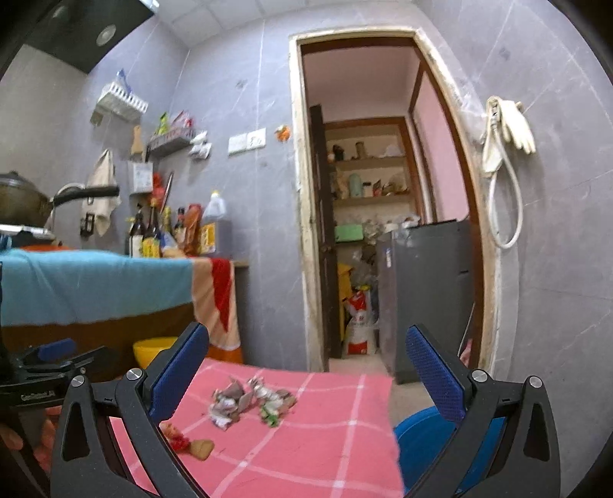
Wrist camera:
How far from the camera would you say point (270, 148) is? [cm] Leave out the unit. 86.3
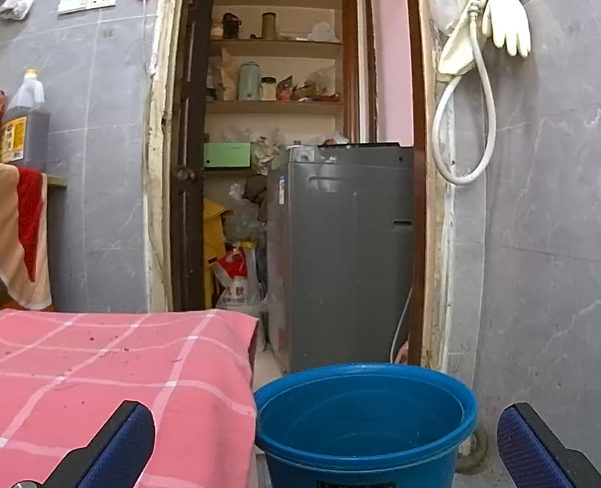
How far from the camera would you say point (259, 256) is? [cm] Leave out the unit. 193.1
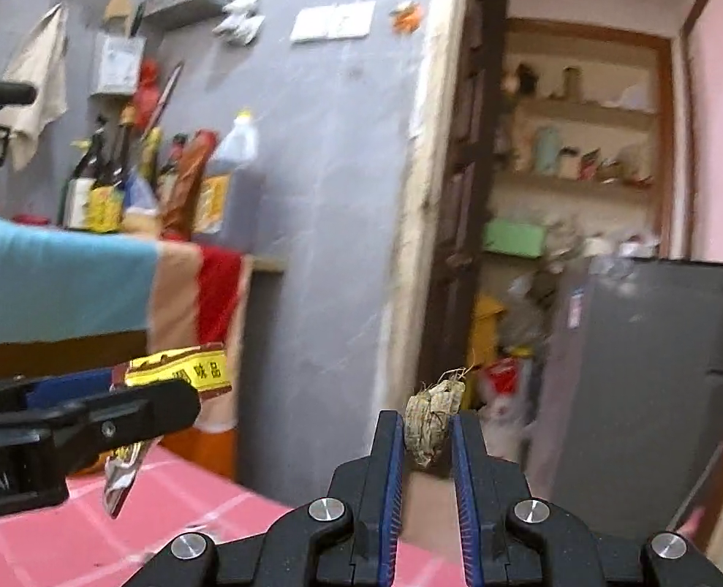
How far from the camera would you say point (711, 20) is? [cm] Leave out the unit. 107.8
